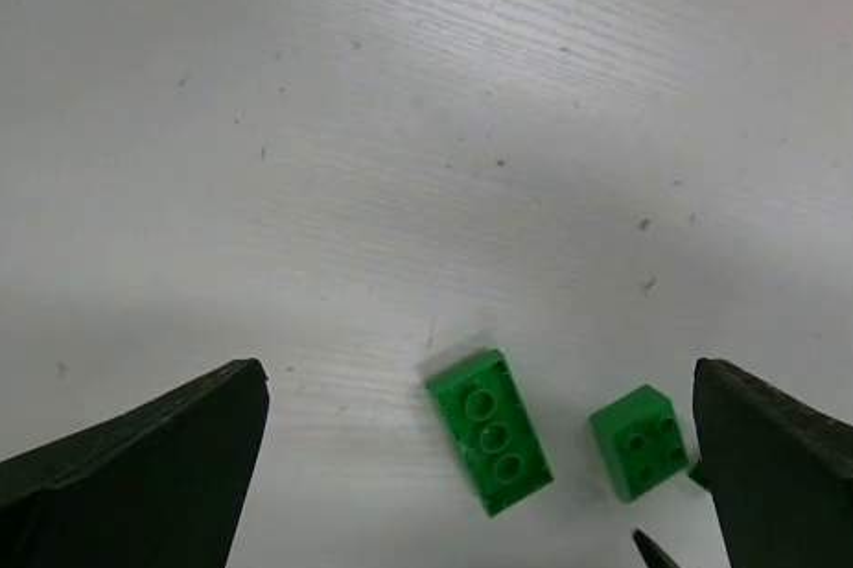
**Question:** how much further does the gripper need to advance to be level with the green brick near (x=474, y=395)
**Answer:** about 6.4 cm

